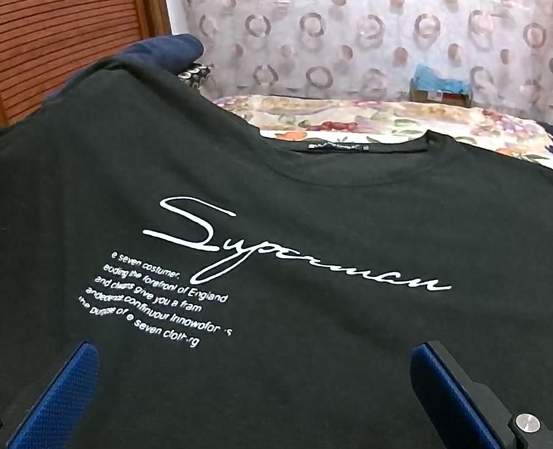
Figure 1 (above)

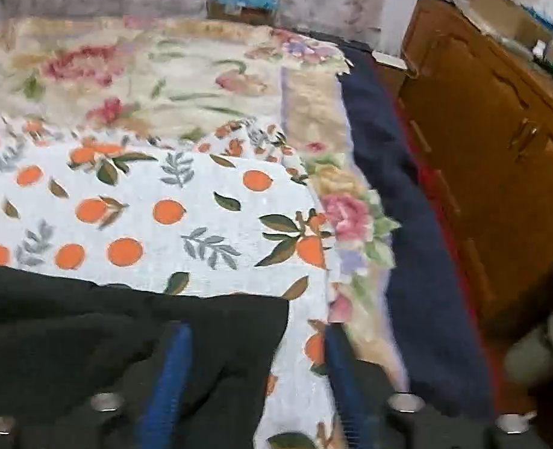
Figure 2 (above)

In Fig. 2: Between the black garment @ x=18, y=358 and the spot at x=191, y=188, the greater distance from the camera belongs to the spot at x=191, y=188.
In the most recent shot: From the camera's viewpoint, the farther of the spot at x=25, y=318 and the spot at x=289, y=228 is the spot at x=289, y=228.
